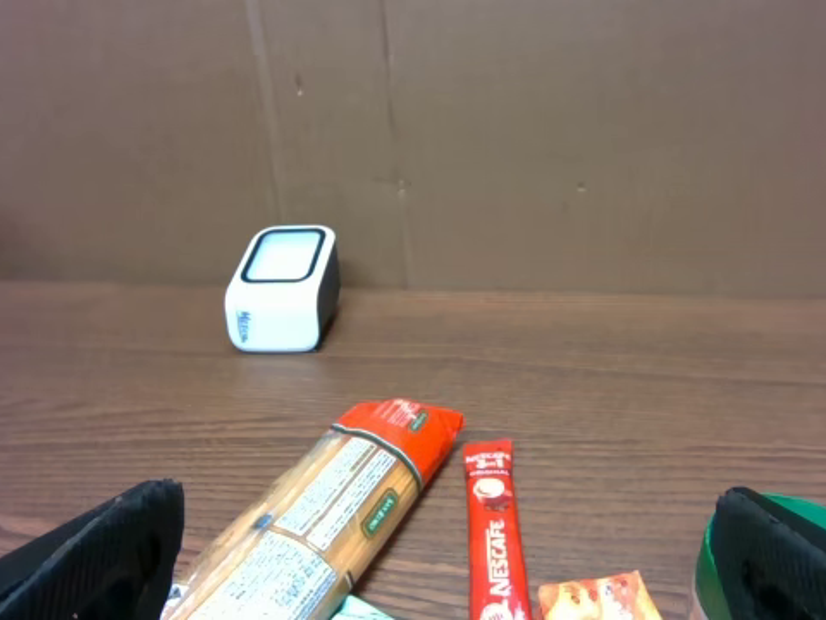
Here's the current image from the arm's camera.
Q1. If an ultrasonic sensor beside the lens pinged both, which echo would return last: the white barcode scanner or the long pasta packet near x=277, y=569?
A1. The white barcode scanner.

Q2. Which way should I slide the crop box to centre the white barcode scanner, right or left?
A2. Left.

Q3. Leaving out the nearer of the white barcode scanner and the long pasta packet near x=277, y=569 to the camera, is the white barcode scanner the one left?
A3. Yes.

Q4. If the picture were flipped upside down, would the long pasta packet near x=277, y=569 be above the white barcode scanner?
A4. Yes.

